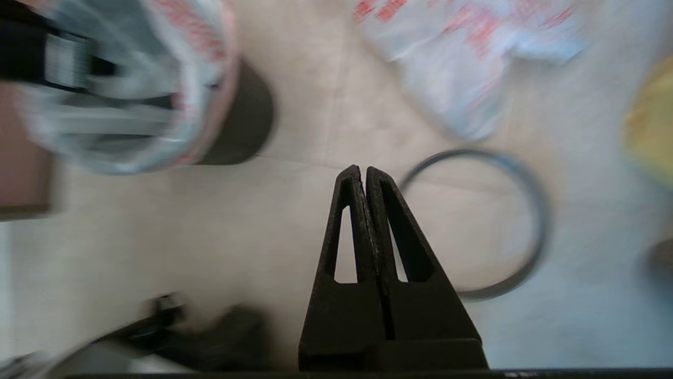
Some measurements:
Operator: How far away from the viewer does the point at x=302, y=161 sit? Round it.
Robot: about 63 cm
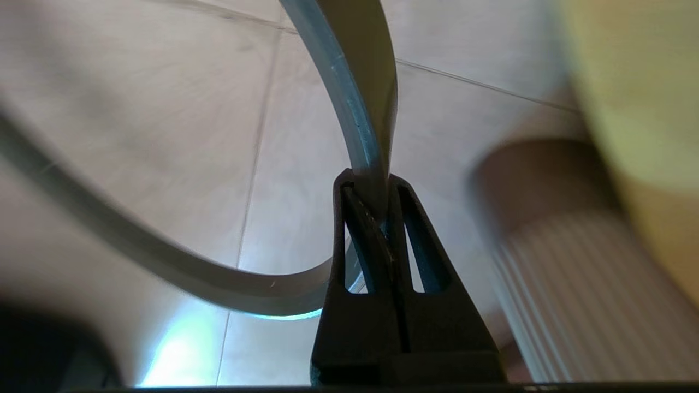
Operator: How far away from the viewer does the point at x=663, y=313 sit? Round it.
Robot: about 21 cm
